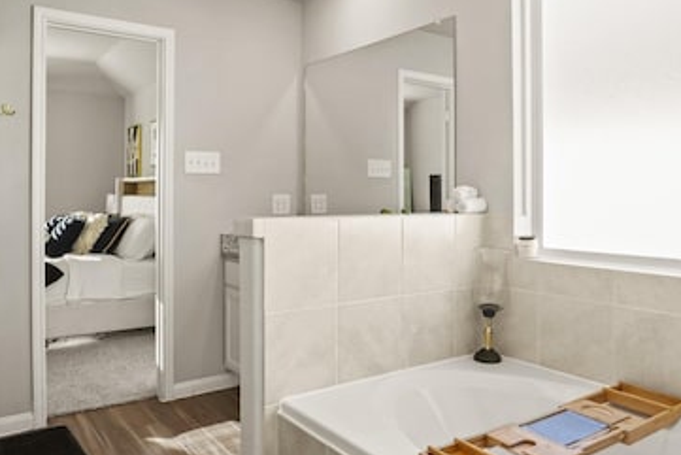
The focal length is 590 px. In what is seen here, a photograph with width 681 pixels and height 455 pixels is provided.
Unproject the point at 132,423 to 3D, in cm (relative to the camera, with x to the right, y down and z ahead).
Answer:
(-104, 98, 296)

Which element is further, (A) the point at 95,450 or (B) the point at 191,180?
(B) the point at 191,180

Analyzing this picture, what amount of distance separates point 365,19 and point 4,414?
273 cm

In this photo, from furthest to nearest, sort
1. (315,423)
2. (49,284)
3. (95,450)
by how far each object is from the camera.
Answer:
(49,284) > (95,450) > (315,423)

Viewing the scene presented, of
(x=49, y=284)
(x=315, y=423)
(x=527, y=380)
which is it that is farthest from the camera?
(x=49, y=284)

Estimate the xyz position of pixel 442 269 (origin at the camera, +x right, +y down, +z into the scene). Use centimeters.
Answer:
(39, 16, 232)

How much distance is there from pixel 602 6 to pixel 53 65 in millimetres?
5085

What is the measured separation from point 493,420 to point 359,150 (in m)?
1.69

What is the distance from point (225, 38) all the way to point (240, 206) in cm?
101

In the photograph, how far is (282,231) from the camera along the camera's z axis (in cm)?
188

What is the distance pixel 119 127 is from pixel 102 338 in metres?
2.97

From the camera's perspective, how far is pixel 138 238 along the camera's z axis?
4.58 metres

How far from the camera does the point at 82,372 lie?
145 inches

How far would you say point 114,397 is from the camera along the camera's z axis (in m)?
3.31

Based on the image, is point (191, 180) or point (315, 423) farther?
point (191, 180)

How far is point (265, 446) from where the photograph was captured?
191 centimetres

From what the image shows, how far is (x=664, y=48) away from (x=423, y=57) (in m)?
1.07

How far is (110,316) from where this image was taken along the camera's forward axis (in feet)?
14.1

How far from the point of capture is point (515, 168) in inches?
93.5

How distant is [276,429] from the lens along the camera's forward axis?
192 cm

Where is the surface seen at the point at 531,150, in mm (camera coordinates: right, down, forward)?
(770, -318, 2396)

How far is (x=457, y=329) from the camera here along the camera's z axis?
93.7 inches

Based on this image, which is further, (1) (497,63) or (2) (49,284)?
(2) (49,284)
